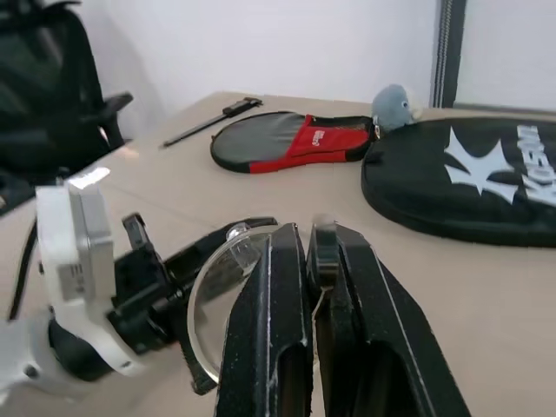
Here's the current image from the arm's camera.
Prompt: Can you tell how far the spot at pixel (155, 146) is from the camera?
a. 3253 millimeters
b. 7032 millimeters
c. 1504 millimeters
d. 696 millimeters
Response: d

Prompt: Can you tell how far the spot at pixel (452, 68) is from the camera?
a. 674 millimeters
b. 448 millimeters
c. 198 millimeters
d. 298 millimeters
Response: a

Prompt: Can you tell how far the spot at pixel (344, 250) is from the camera?
a. 51 millimeters
b. 77 millimeters
Response: b

Prompt: Can you tell how far the spot at pixel (428, 38) is from the camera?
a. 695 millimeters
b. 418 millimeters
Response: a

Prompt: Can you tell how far the spot at pixel (70, 382) is from the camera?
a. 201 millimeters
b. 133 millimeters
c. 301 millimeters
d. 89 millimeters
Response: a

